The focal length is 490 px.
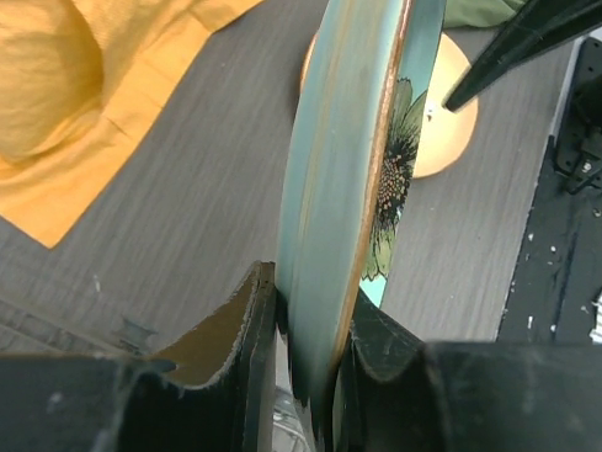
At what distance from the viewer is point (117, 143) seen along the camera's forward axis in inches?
18.10

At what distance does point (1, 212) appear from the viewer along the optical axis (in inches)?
16.89

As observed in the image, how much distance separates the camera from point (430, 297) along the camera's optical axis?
0.486 metres

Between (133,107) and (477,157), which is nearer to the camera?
(133,107)

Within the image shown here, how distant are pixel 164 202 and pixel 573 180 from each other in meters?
0.452

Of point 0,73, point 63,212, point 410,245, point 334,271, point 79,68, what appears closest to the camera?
point 334,271

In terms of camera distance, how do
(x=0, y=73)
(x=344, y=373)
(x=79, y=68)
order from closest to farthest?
(x=344, y=373) → (x=0, y=73) → (x=79, y=68)

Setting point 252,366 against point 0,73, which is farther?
point 0,73

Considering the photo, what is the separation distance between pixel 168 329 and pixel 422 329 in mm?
243

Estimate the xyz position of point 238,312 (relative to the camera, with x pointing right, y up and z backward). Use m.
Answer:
(-0.013, -0.018, -0.100)

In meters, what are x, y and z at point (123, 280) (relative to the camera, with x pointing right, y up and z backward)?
(-0.159, -0.048, -0.438)

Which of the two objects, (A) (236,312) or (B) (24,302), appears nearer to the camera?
(A) (236,312)

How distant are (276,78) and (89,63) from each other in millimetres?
186

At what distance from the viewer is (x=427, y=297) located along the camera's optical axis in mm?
486

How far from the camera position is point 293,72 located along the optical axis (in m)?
0.518

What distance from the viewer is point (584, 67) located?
1.922ft

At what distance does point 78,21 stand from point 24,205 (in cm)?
16.9

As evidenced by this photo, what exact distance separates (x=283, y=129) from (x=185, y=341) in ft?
1.412

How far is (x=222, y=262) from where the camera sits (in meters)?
0.457

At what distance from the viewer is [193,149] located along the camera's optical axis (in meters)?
0.478

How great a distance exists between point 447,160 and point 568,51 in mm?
264

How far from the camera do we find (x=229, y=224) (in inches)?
18.37

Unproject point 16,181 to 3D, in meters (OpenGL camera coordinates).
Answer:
(-0.250, 0.039, -0.427)
